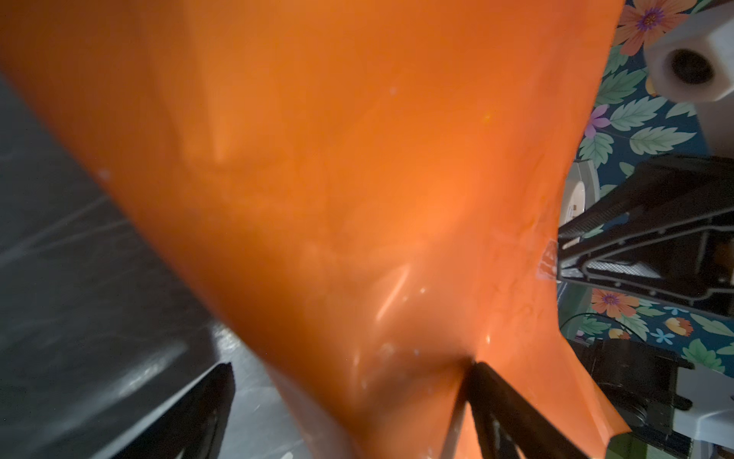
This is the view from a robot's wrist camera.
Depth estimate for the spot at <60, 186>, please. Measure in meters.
0.065 meters
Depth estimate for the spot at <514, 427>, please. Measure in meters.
0.070 meters
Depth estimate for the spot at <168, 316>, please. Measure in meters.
0.085 meters
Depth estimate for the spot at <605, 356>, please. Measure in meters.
0.348 meters
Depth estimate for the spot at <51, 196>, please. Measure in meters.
0.064 meters
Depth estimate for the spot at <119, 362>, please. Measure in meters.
0.078 meters
